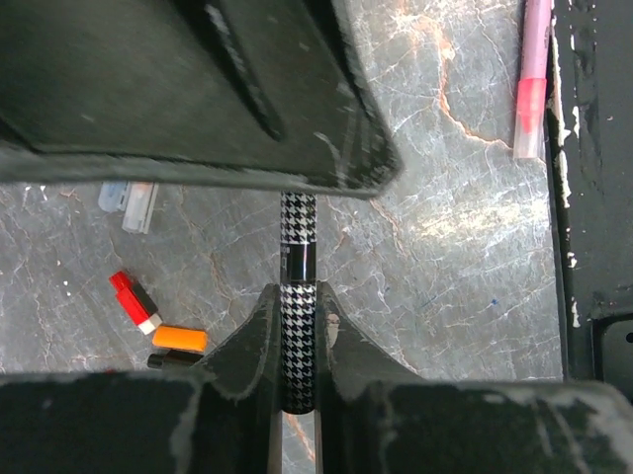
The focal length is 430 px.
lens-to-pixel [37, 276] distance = 26.6 centimetres
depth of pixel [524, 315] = 24.4 centimetres
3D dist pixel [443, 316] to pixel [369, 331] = 4.4 centimetres
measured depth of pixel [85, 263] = 26.1 centimetres
